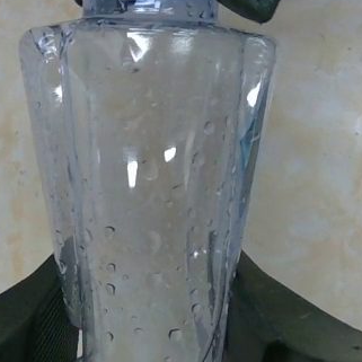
<question>Estimate the distance from the camera to the spot at (275, 203). (in inches) Just the number.</question>
<answer>9.9</answer>
<question>how far away is the spot at (326, 159) from the spot at (171, 326)
(in inches) Just the number.</question>
<answer>6.8</answer>
<question>What's the range from the camera to the spot at (106, 242)? (in inches) Just the number.</question>
<answer>3.5</answer>
<question>Checking: how far is the spot at (222, 44) from my camera right now? (in inches) Just the number.</question>
<answer>3.3</answer>
